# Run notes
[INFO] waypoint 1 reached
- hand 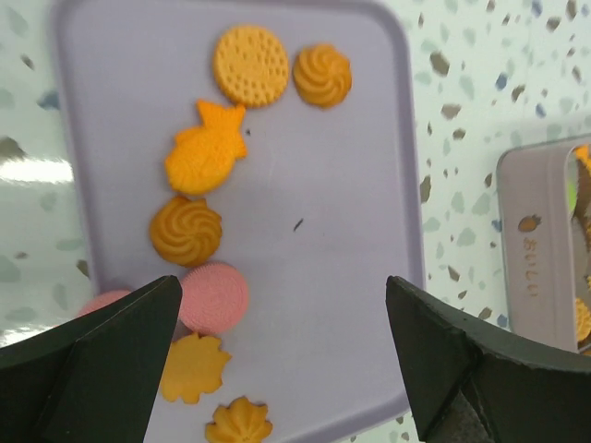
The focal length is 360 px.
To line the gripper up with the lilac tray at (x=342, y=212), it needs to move 3.8cm right.
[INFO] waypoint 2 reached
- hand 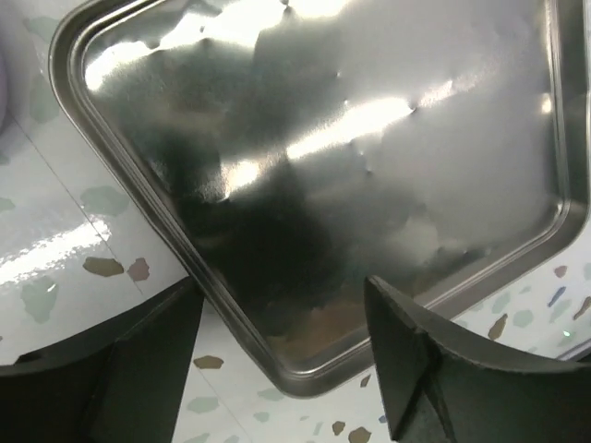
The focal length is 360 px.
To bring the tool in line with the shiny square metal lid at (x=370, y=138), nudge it right.
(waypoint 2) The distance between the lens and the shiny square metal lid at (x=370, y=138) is 15.0cm.
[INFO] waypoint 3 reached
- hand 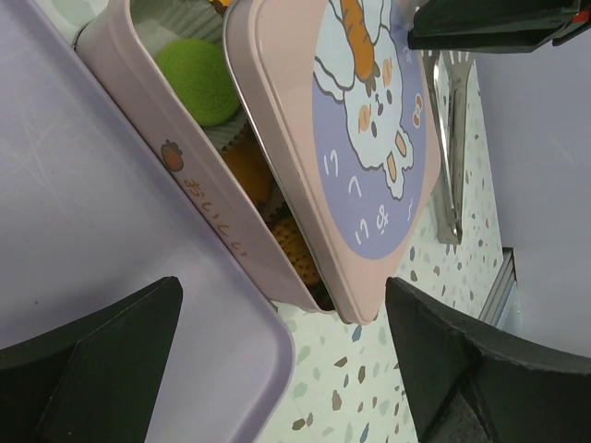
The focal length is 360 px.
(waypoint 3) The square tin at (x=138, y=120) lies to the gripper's left.
